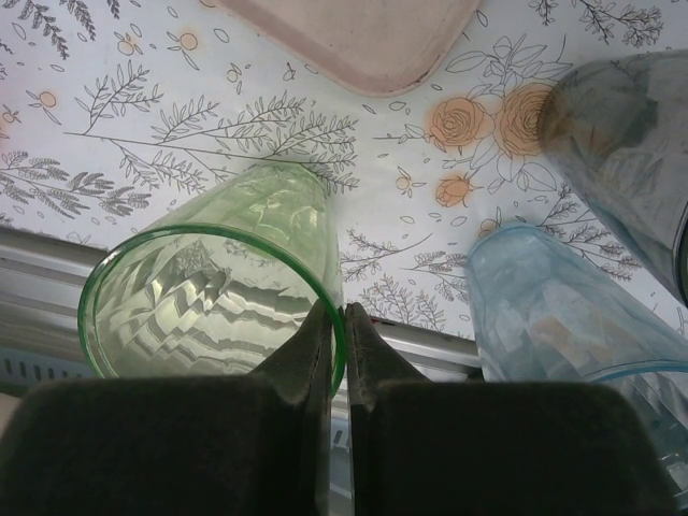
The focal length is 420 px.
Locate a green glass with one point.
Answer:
[215,290]

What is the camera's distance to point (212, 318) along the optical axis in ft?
0.558

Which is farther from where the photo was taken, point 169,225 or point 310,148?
point 310,148

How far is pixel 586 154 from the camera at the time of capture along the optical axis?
0.541 feet

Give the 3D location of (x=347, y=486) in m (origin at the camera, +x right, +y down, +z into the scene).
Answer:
(0.001, 0.208, 0.380)

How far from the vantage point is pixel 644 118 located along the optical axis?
0.446ft

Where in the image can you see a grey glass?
[633,140]

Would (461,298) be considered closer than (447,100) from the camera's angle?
No

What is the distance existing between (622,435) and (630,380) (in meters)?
0.127

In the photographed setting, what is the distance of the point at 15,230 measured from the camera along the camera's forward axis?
27.3cm

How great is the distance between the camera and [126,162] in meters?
0.248

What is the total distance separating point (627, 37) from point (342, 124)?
0.148m

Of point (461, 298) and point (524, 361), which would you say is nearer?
point (524, 361)

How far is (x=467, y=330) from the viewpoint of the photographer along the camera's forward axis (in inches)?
11.67

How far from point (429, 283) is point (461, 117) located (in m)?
0.106

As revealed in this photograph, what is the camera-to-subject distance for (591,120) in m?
0.167

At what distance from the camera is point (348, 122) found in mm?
232

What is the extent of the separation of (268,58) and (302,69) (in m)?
0.018

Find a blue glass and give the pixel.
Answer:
(559,312)

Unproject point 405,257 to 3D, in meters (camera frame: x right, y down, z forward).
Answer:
(0.038, 0.001, 0.271)
